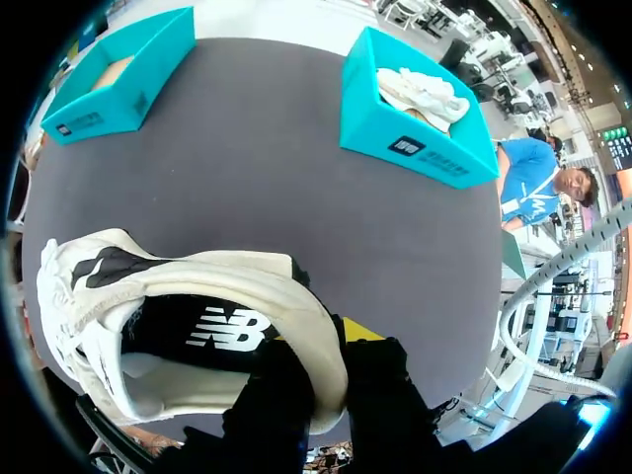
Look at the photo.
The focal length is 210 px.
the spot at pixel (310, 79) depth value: 35.2cm.
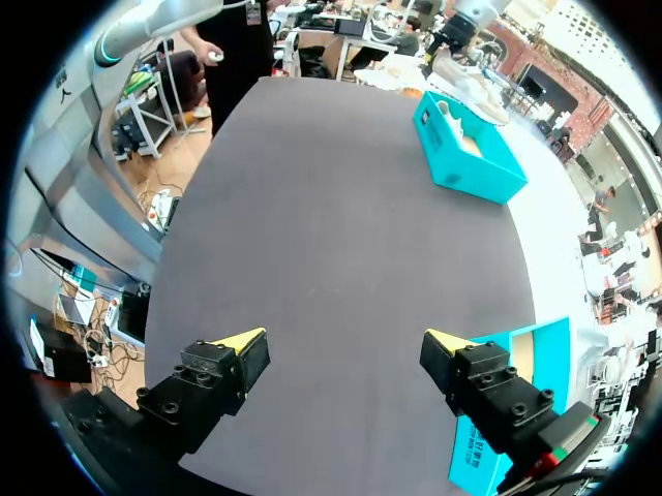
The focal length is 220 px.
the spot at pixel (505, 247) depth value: 51.8cm.
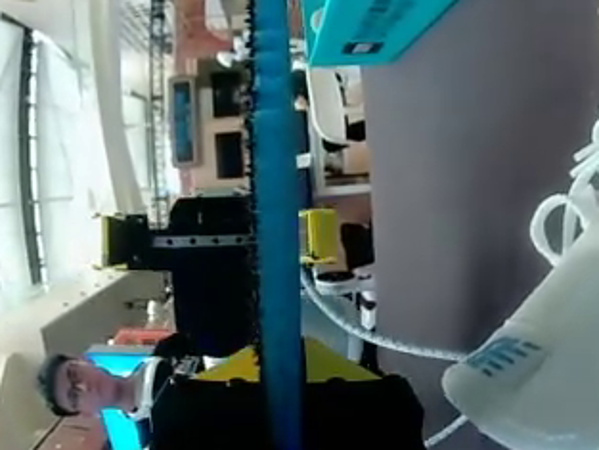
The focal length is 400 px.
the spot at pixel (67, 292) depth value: 675.3cm.
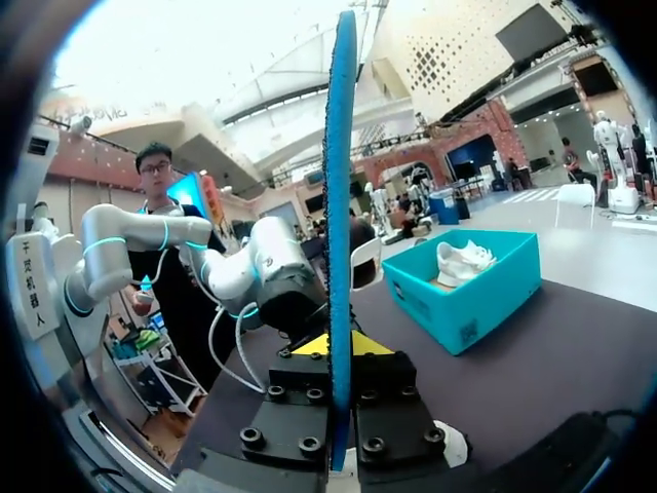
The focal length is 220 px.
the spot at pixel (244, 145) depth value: 668.7cm.
